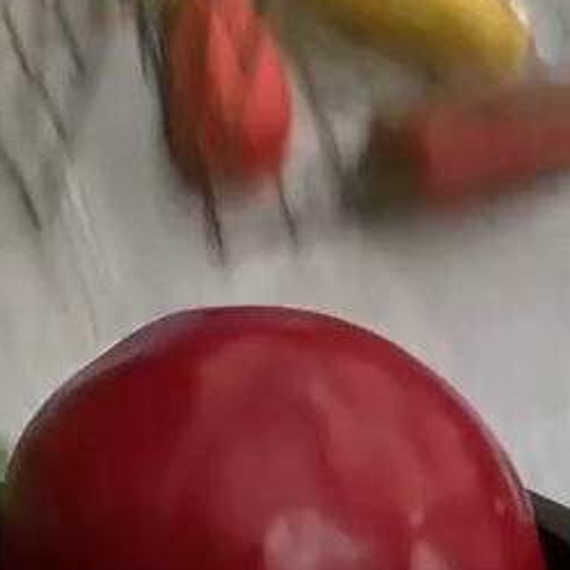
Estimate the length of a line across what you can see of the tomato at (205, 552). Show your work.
Real size ≈ 5.8 cm
Edge pixels: (1, 552), (539, 552)
Size in pixels = 539 - 1 = 538 px
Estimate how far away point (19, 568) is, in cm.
8.0
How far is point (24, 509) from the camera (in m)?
0.081
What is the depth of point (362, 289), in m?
0.274
